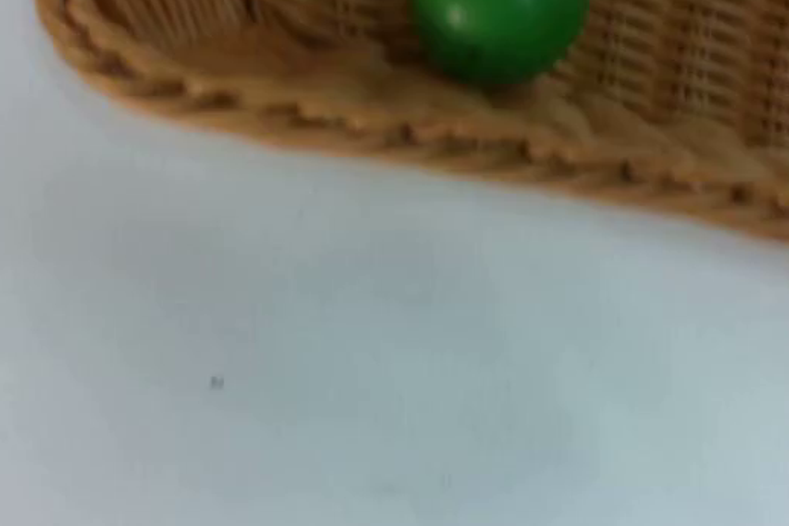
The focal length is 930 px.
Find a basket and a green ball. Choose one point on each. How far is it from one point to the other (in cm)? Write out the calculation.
Basket: pixel (763, 112), depth ≈ 26.3 cm
Green ball: pixel (489, 35), depth ≈ 23.3 cm
Gap across the image ≈ 7.9 cm
Depth gap = 26.3 − 23.3 = 3.0 cm
Distance = √(gap across the image² + depth gap²) = √(7.9² + 3.0²) = 8.5 cm
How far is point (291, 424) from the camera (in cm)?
27.9
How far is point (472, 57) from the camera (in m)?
0.239
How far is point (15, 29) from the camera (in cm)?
27.4
